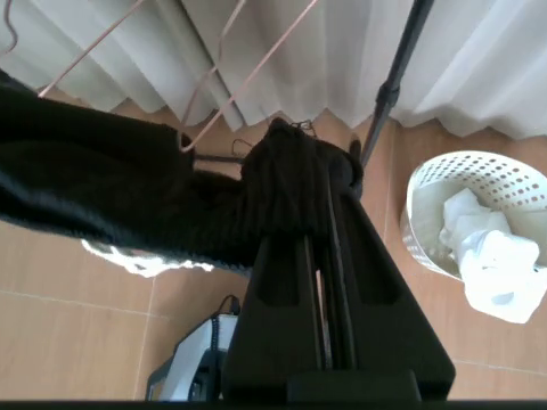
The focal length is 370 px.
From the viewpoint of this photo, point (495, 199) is 122 cm away.
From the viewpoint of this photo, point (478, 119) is 116 cm away.
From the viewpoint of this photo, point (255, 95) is 122 cm away.
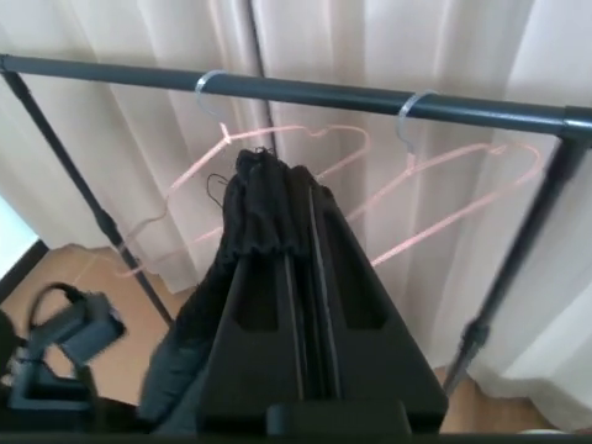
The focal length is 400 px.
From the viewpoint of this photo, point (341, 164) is 79 cm away.
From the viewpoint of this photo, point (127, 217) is 133 cm away.
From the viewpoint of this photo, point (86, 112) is 100 cm away.
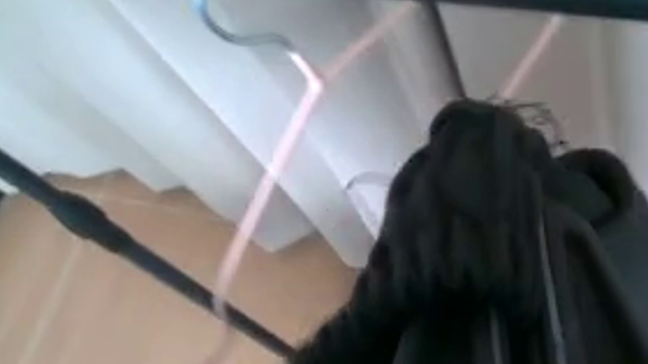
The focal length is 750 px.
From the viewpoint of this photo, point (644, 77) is 63 cm away.
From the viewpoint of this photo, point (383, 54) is 81 cm away.
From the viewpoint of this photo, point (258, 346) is 156 cm away.
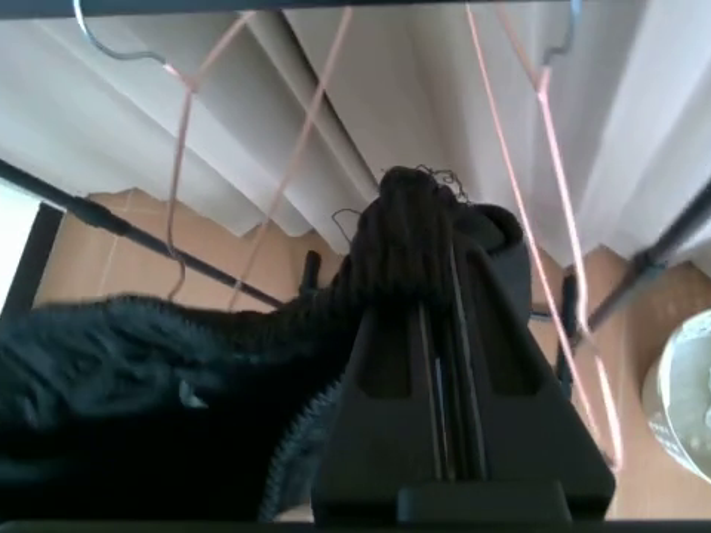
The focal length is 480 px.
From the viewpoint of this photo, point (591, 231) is 109 cm away.
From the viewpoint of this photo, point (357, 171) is 92 cm away.
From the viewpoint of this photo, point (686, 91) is 64 cm away.
